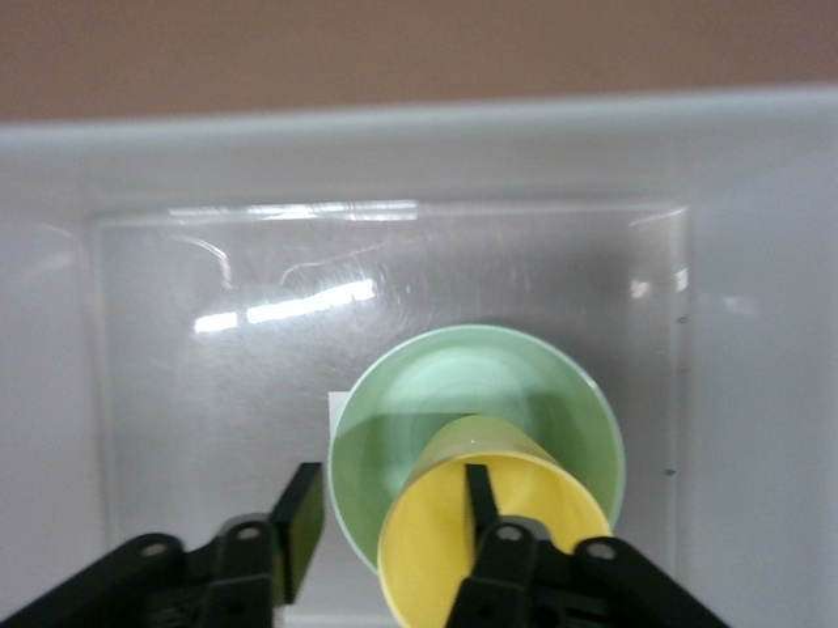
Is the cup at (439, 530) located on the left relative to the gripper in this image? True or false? False.
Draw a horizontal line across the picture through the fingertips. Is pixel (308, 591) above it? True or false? False.
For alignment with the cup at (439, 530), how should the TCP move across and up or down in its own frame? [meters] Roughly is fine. Right: 0.02 meters / down: 0.02 meters.
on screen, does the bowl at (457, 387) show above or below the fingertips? Above.
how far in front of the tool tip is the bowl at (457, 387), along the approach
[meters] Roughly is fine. 0.09 meters.
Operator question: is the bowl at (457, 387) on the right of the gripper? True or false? True.
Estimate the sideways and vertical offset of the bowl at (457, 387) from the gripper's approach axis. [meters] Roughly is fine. Right: 0.03 meters / up: 0.02 meters.
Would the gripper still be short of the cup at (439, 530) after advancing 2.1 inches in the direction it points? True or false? False.
